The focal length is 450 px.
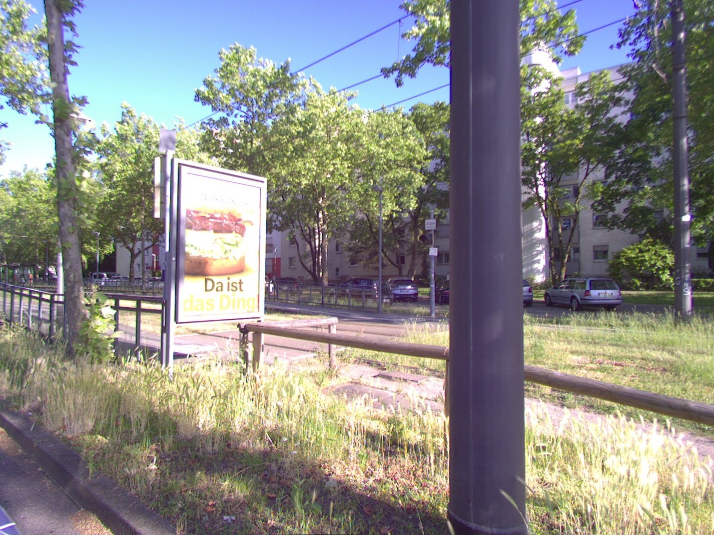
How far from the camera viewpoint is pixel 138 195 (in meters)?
33.1

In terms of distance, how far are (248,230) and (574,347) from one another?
6488 millimetres

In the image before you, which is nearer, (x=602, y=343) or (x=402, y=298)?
(x=602, y=343)

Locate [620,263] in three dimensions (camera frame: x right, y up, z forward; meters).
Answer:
(19.36, 0.25, 34.42)

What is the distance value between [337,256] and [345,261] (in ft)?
3.87

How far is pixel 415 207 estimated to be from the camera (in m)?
32.1

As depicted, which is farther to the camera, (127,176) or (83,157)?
(127,176)

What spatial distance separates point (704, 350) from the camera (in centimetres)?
657

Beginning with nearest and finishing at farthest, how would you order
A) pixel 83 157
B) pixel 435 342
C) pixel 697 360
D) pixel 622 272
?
pixel 83 157 → pixel 697 360 → pixel 435 342 → pixel 622 272

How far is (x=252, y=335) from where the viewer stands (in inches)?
399

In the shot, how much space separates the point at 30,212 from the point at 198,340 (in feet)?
164

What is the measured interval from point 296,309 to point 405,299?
5663mm

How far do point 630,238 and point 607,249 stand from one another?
71.0 inches

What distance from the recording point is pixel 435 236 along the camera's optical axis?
146ft

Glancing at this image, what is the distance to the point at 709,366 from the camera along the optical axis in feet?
21.5

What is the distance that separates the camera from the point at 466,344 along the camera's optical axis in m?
8.67

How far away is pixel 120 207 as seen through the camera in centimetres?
3661

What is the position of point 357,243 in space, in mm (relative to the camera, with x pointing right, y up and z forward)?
(15, 2453, 46588)

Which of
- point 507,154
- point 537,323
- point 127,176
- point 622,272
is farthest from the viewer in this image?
point 622,272

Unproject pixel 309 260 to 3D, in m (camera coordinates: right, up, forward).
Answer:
(-5.55, 0.79, 51.13)

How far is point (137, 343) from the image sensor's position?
8.74 m

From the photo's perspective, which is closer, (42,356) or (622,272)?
(42,356)

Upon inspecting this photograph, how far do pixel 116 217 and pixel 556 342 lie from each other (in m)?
35.7
